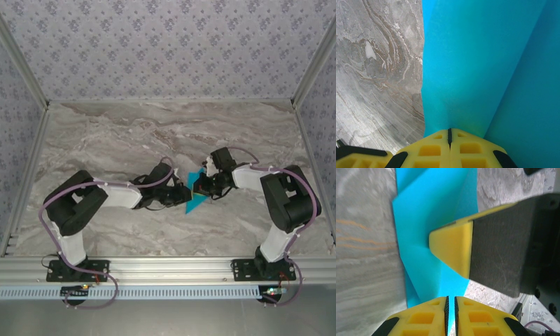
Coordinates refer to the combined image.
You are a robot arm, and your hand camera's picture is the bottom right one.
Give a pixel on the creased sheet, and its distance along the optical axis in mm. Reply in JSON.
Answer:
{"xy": [423, 213], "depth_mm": 99}

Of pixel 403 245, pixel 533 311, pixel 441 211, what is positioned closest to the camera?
pixel 403 245

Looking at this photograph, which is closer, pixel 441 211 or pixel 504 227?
pixel 504 227

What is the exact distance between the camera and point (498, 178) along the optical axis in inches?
7.24

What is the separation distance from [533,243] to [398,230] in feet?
0.270

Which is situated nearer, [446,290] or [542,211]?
[542,211]

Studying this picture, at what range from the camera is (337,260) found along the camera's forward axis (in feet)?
0.216

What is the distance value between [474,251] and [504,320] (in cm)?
3.7

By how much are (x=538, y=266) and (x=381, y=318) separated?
104mm

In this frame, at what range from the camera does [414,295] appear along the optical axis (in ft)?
0.344

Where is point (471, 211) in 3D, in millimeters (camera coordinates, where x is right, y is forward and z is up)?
(23, 145, 43)

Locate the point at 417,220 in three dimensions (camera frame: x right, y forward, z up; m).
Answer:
(-0.022, 0.096, 0.022)

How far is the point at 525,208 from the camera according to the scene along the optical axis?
0.069 m

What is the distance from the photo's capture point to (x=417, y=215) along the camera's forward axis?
95mm

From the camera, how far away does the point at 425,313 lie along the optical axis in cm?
7.0

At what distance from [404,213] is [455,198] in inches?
2.13

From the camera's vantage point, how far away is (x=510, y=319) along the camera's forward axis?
0.061m

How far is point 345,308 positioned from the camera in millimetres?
71
